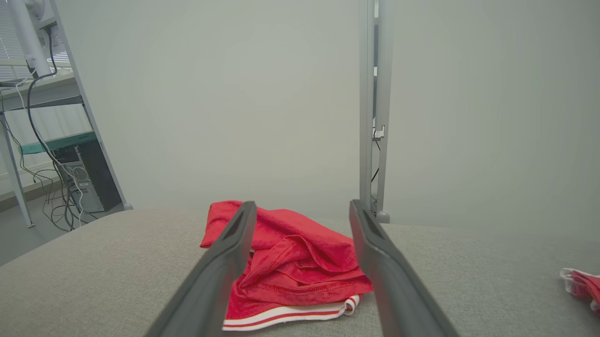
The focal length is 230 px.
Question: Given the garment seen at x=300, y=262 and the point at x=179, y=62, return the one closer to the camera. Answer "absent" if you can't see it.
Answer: garment seen at x=300, y=262

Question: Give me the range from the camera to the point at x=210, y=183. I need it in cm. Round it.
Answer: 82

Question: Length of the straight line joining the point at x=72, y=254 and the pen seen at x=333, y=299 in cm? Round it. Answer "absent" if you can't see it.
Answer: absent

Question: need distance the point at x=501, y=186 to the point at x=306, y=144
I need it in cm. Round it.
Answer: 52

